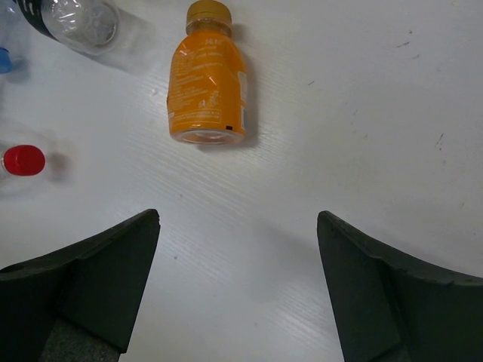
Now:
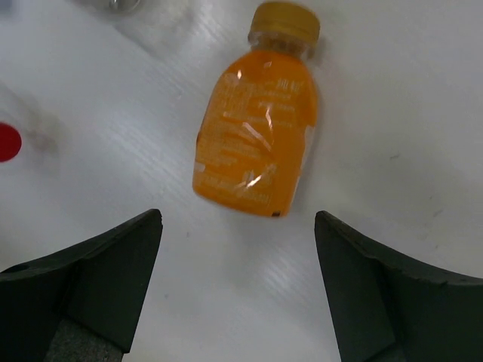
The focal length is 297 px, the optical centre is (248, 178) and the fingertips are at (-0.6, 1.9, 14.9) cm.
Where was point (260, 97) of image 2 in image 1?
[197, 53]
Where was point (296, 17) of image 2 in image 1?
[211, 7]
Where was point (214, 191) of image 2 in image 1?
[182, 123]
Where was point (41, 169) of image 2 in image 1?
[60, 184]
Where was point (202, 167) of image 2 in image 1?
[172, 113]
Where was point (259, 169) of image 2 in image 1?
[208, 96]
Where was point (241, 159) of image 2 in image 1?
[195, 97]
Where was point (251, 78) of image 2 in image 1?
[191, 49]
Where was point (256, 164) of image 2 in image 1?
[205, 95]
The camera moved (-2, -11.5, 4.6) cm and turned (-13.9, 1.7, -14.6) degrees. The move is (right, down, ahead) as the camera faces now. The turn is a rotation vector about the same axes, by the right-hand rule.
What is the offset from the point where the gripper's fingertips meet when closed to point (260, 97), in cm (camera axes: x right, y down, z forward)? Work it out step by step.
In image 1: (197, 53)
Lens distortion: small
Corrected for the turn = (197, 53) rotated by (13.9, -1.7, 14.6) degrees = (228, -56)
Shift in y = -56 − 97 = -153 px
Pixels from centre = -56 − 178 = -234 px
Depth = (focal length × move down − pixels from centre × move ahead) ÷ shift = (297 × (-11.5) − (-234) × 4.6) ÷ (-153) = (-3415.5 − (-1076.4)) ÷ (-153) = -2339.1 ÷ (-153) = 15.3 cm
Right of the camera = (x − centre x) × depth ÷ focal length = (260 − 248) × 15.3 ÷ 297 = 0.6 cm
Down from the camera = (y − centre y) × depth ÷ focal length = (97 − 178) × 15.3 ÷ 297 = -4.2 cm
Offset = (right, down, depth) − fingertips = (0.6, -4.2, 15.3) − (-0.6, 1.9, 14.9) = (1.2, -6.1, 0.4) cm
Would the fingertips close on that exact spot? no
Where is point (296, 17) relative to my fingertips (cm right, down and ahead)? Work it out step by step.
In image 1: (211, 7)
Lens distortion: small
Corrected for the turn = (211, 7) rotated by (13.9, -1.7, 14.6) degrees = (258, -113)
Shift in y = -113 − 17 = -130 px
Pixels from centre = -113 − 178 = -291 px
Depth = (focal length × move down − pixels from centre × move ahead) ÷ shift = (297 × (-11.5) − (-291) × 4.6) ÷ (-130) = (-3415.5 − (-1338.6)) ÷ (-130) = -2076.9 ÷ (-130) = 16.0 cm
Right of the camera ≈ 2.7 cm
Down from the camera ≈ -8.8 cm
Offset = (right, down, depth) − fingertips = (2.7, -8.8, 16.0) − (-0.6, 1.9, 14.9) = (3.3, -10.7, 1.1) cm
Would the fingertips close on that exact spot? no
